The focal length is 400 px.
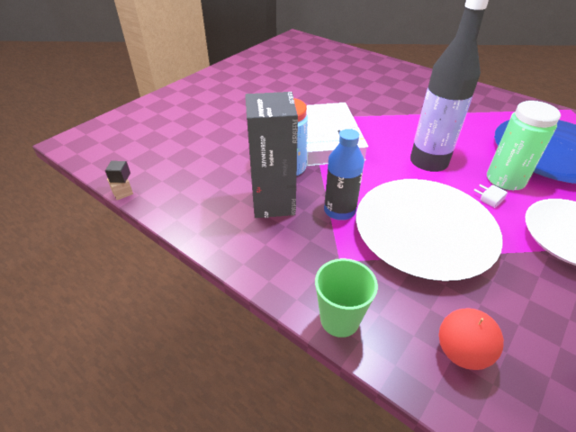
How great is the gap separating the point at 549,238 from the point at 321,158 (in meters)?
0.41

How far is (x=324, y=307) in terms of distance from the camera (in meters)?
0.48

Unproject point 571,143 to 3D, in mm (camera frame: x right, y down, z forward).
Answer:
(591, -151, 841)

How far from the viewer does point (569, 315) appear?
548mm

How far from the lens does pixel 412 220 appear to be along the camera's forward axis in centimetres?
67.3

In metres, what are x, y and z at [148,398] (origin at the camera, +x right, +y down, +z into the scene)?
(-0.453, 0.590, 1.303)

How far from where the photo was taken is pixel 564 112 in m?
0.94

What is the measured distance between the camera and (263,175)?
621 millimetres

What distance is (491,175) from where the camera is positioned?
74.0 cm

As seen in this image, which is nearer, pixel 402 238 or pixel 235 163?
pixel 402 238

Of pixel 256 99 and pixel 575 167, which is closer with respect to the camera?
pixel 256 99

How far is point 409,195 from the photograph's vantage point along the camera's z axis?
708 mm

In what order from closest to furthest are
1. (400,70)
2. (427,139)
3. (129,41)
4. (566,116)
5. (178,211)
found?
(178,211) < (427,139) < (566,116) < (400,70) < (129,41)

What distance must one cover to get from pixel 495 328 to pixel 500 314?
9.9cm

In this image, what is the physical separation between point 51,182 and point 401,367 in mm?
2142

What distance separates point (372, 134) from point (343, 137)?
1.005 ft

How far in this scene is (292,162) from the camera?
0.61 meters

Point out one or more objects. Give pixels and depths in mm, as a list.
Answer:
- block (117, 172): 685 mm
- bottle (449, 94): 667 mm
- box (273, 152): 593 mm
